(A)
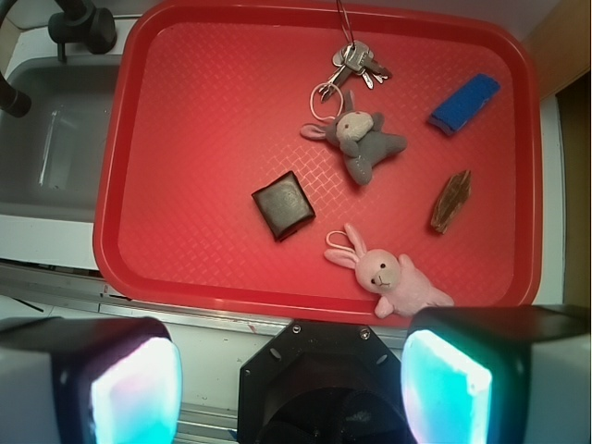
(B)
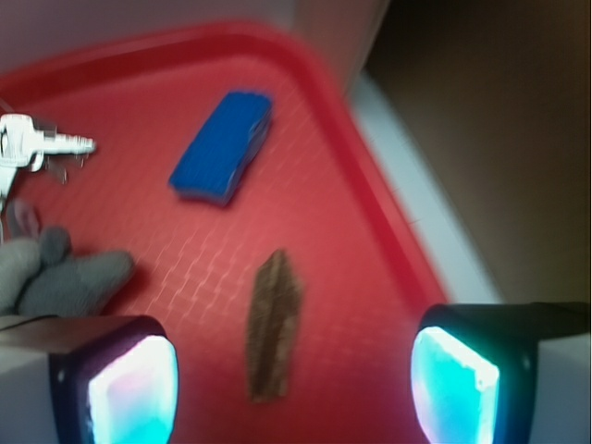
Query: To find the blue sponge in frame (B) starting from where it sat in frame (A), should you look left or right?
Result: left
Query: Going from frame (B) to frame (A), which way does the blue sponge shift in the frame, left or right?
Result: right
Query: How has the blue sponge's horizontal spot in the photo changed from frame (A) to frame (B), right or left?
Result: left
